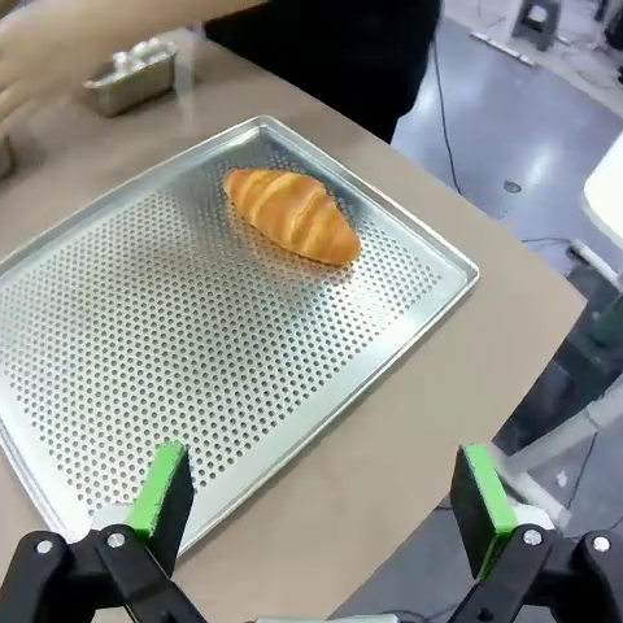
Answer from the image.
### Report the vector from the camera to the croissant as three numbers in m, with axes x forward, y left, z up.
(0.385, 0.026, 0.095)

